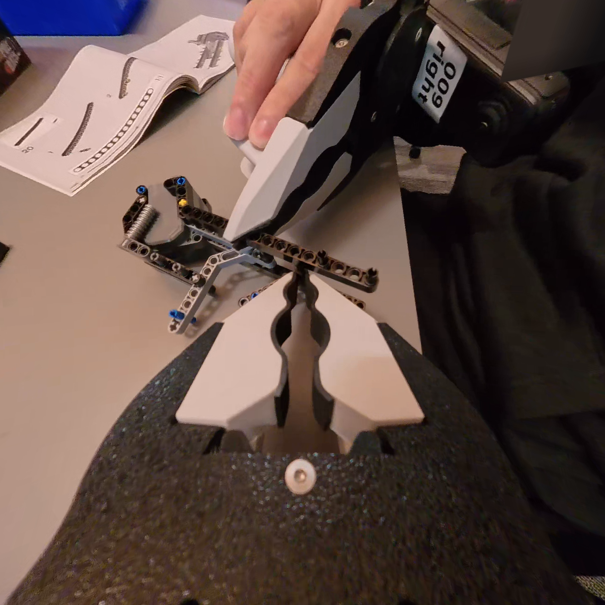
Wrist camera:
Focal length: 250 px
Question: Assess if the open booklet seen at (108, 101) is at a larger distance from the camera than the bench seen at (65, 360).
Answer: yes

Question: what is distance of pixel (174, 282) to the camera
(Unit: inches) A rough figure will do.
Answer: 7 in

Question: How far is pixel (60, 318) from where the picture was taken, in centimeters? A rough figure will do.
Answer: 17 cm

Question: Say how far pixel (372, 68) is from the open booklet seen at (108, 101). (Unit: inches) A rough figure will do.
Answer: 11 in

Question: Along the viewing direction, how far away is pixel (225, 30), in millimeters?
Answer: 376 mm

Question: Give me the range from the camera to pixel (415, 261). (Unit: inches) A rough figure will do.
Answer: 10 in

